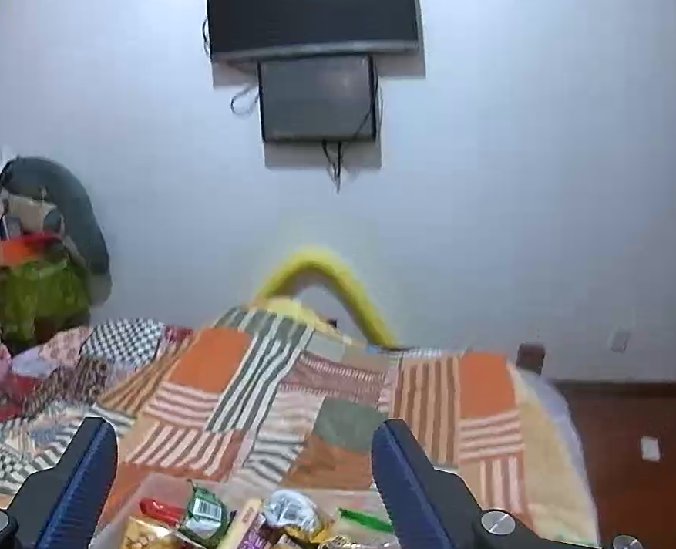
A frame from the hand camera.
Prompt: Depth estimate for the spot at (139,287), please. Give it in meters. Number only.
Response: 1.88

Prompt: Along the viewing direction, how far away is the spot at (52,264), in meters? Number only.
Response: 1.65

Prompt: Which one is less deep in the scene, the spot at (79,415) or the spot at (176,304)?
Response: spot at (79,415)

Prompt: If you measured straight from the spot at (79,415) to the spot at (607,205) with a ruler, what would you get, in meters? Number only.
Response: 1.83

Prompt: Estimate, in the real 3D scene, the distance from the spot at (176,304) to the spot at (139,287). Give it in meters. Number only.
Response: 0.18

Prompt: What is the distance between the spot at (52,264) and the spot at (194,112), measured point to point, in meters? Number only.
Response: 0.82

